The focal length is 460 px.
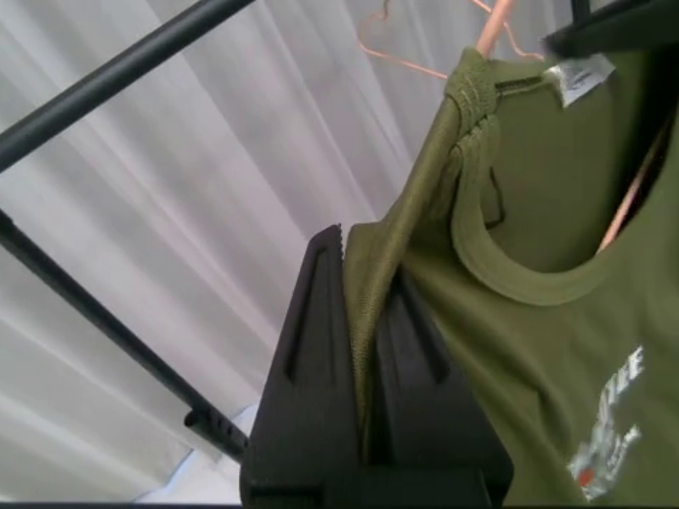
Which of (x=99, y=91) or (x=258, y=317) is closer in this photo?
(x=99, y=91)

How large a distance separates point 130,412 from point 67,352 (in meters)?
0.273

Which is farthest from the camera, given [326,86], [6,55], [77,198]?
[326,86]

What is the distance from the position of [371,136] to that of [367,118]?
0.052 meters

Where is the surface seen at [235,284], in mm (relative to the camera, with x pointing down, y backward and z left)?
(82, -1209, 281)

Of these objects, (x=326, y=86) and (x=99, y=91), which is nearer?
(x=99, y=91)

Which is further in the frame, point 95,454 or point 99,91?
point 95,454

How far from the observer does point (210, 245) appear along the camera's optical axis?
3.689ft

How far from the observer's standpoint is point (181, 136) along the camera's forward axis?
988 mm

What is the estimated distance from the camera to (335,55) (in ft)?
3.599

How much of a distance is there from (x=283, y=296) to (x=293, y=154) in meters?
0.404

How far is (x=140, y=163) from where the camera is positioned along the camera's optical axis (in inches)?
37.69

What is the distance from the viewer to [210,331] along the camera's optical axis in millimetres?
1238

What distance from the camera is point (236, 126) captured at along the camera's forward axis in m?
1.038

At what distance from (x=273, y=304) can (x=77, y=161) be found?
0.632 meters

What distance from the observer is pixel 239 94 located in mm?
1014

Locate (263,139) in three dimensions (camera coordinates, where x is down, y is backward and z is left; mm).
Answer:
(-276, -1089, 184)

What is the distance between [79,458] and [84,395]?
212 mm

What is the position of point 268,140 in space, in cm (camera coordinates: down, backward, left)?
(-27.4, -109.5, 17.5)

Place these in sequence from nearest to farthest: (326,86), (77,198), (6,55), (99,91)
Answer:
(99,91), (6,55), (77,198), (326,86)

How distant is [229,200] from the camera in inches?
44.26

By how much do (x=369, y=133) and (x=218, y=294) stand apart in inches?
23.22

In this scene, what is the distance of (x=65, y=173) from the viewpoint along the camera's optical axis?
2.943ft
